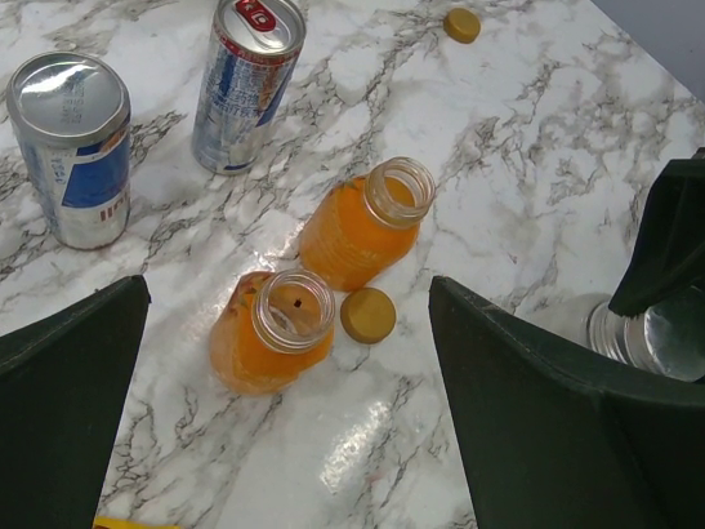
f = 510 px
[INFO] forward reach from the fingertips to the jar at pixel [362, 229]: 4.3 inches.
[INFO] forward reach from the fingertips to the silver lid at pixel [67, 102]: 4.1 inches.
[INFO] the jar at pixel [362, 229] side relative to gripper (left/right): Right.
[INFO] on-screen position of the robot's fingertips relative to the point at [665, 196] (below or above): Below.
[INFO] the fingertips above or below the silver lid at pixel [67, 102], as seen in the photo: Below.
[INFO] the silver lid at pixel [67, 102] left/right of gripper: Left.
